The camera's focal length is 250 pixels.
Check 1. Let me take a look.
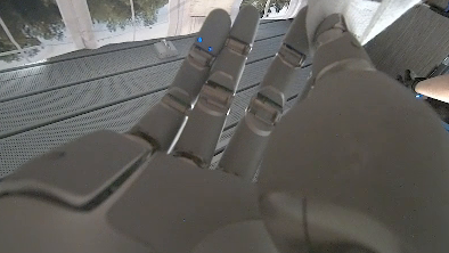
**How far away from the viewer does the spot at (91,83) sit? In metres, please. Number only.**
1.45

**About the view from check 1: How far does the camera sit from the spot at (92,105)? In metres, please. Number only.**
1.38

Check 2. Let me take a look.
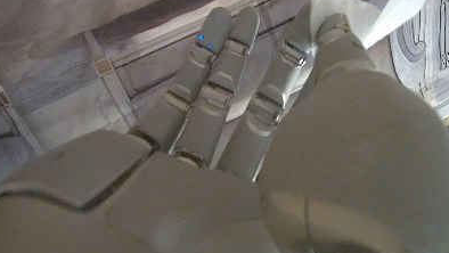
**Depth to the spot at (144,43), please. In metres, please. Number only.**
0.45

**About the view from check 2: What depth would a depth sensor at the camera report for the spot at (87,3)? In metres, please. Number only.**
0.43

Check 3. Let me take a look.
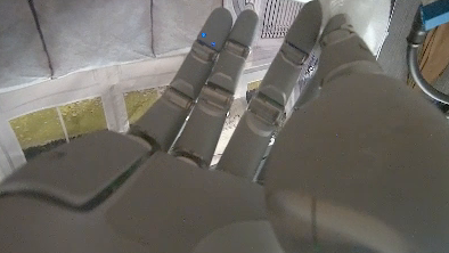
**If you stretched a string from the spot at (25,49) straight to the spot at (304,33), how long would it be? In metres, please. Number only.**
0.48

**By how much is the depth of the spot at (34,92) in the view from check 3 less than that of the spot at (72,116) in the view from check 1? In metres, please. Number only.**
0.83

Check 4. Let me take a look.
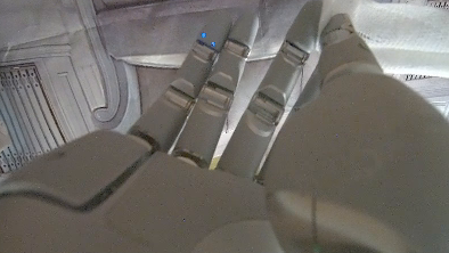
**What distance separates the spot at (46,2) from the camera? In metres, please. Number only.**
0.42

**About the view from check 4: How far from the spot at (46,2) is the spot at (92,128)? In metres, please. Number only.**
0.21

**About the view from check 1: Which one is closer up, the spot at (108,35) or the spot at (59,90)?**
spot at (108,35)

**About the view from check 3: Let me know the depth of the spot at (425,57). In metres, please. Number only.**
1.51

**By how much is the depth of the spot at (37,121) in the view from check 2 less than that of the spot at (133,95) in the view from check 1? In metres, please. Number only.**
0.99

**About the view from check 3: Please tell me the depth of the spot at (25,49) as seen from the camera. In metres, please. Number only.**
0.43

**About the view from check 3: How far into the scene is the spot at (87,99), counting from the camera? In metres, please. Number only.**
0.55

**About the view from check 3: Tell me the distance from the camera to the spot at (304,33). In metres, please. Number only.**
0.12

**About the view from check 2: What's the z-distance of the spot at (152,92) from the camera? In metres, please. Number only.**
0.48

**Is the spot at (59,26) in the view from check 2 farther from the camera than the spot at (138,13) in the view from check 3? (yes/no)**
No

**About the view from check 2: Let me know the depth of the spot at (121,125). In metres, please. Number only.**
0.48

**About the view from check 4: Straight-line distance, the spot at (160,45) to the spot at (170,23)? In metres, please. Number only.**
0.04

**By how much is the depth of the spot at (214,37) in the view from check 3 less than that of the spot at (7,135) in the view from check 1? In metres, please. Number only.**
1.07

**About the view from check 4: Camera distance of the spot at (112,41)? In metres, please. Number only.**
0.46

